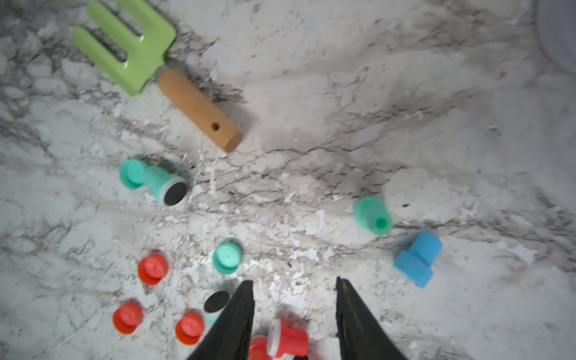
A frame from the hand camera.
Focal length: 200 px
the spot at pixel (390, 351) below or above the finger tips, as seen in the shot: below
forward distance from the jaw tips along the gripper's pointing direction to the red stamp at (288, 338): 3.5 cm
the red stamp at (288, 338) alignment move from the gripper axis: 0.2 cm left, 10.3 cm down
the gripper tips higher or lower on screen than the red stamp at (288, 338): higher
